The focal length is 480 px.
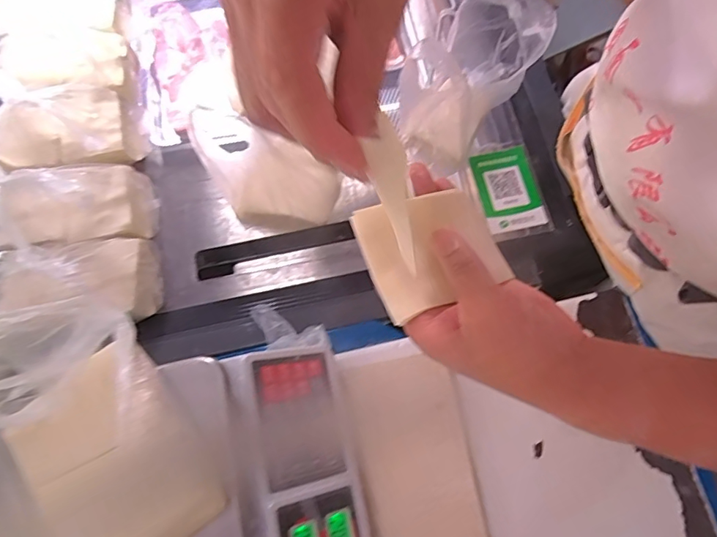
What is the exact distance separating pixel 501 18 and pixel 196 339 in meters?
0.548

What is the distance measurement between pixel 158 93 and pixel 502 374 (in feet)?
3.662

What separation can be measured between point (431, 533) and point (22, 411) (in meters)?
0.360

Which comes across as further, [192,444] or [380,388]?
[380,388]

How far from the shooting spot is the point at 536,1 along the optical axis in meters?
0.537

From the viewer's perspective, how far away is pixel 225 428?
42.5cm

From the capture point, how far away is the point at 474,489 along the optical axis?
0.481 metres

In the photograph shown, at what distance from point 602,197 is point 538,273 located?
167 mm

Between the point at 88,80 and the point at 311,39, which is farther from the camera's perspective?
the point at 88,80

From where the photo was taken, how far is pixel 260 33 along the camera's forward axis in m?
0.186

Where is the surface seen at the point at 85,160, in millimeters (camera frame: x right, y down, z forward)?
(-347, -138, 653)

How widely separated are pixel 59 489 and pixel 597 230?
0.528 metres

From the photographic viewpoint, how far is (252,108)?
22.3cm

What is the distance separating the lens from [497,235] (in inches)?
24.81

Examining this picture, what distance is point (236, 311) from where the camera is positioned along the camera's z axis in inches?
24.24

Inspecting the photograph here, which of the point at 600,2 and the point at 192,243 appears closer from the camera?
the point at 192,243

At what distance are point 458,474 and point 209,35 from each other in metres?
1.077

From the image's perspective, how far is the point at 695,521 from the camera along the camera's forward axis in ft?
1.525

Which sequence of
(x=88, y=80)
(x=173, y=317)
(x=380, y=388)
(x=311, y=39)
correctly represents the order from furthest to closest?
(x=88, y=80), (x=173, y=317), (x=380, y=388), (x=311, y=39)

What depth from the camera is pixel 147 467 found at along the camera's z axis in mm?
392

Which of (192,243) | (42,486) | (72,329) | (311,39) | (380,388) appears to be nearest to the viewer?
(311,39)

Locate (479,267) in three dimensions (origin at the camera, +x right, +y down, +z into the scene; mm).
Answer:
(76, -1, 294)

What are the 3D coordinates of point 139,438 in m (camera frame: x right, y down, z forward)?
(-0.170, 0.134, 0.396)
